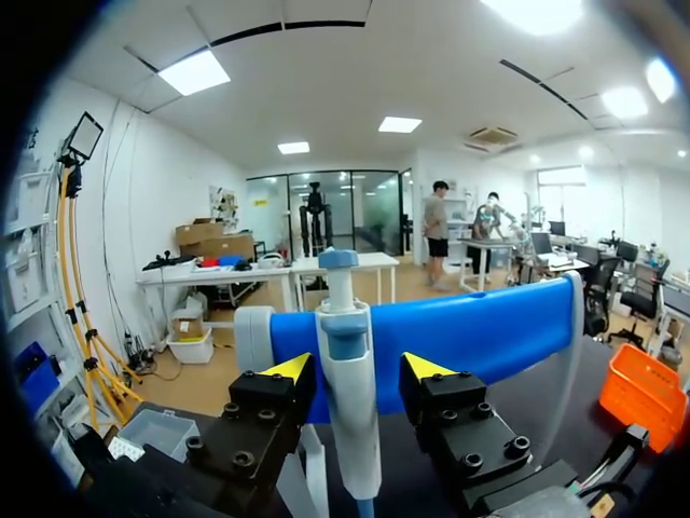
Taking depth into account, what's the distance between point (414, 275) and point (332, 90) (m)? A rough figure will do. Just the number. 3.3
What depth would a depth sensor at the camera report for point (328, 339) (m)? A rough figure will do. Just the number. 0.1
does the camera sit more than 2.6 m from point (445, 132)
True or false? true
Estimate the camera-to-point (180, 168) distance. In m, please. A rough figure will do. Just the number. 2.3
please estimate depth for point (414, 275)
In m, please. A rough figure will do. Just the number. 4.1
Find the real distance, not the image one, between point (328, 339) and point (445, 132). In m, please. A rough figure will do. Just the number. 4.3
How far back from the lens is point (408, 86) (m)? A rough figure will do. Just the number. 2.0
